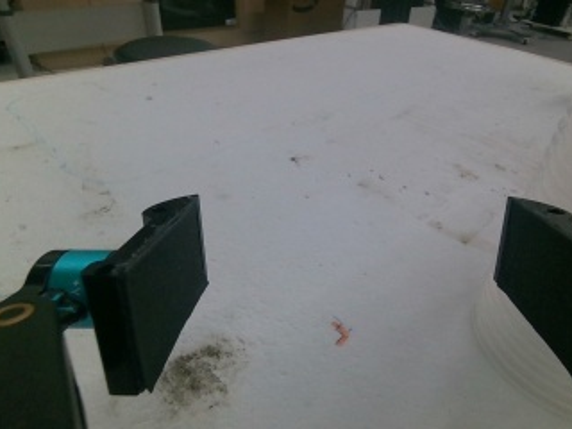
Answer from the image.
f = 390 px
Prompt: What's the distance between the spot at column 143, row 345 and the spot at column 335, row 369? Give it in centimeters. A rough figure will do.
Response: around 9cm

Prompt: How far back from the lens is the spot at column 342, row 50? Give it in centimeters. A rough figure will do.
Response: around 50cm

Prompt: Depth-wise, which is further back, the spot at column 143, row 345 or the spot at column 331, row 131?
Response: the spot at column 331, row 131

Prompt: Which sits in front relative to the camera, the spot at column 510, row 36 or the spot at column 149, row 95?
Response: the spot at column 149, row 95

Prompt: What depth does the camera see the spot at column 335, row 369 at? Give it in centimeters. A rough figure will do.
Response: around 14cm

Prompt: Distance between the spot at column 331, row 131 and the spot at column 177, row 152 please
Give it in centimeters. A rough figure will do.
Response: around 11cm

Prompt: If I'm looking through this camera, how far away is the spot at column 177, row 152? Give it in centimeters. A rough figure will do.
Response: around 26cm

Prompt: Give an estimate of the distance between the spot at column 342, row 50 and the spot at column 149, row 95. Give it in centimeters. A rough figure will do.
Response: around 27cm

